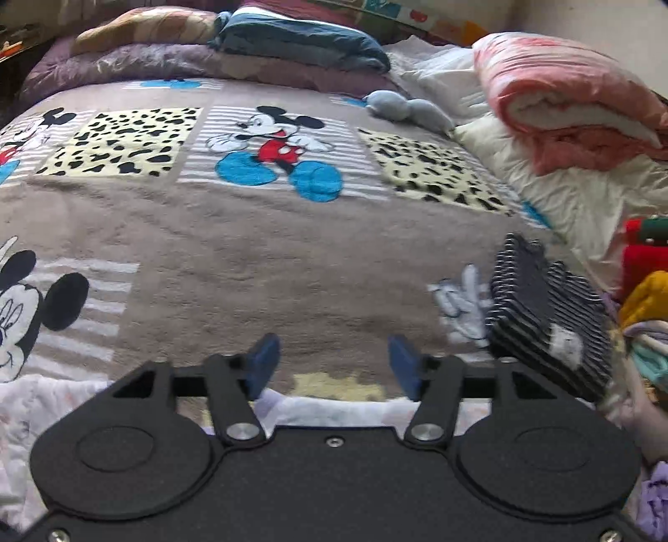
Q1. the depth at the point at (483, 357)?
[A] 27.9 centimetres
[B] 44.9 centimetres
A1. A

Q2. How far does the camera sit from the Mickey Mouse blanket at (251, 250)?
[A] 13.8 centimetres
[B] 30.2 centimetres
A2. B

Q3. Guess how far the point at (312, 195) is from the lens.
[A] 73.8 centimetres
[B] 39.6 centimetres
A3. B

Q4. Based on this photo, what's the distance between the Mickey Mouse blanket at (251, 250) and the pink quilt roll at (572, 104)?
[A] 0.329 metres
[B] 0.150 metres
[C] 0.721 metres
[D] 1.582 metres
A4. C

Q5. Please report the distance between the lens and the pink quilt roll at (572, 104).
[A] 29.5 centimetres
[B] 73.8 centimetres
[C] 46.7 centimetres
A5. C

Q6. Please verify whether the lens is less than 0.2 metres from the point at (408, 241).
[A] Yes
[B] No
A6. B

